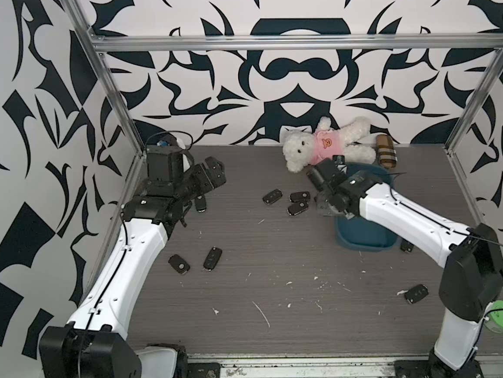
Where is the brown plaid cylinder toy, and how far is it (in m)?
(387, 155), 1.164 m
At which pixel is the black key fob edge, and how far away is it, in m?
(294, 197), 1.065 m
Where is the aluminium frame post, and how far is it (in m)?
(116, 93), 1.056 m
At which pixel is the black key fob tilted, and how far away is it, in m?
(271, 197), 1.062 m
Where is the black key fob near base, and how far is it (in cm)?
(414, 296), 86.6 cm
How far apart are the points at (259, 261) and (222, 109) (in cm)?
53.4
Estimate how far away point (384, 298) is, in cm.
87.8
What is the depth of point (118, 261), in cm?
47.4
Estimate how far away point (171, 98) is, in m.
1.103
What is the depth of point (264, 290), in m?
0.894
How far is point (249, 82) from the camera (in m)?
1.064
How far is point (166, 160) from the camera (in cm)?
57.9
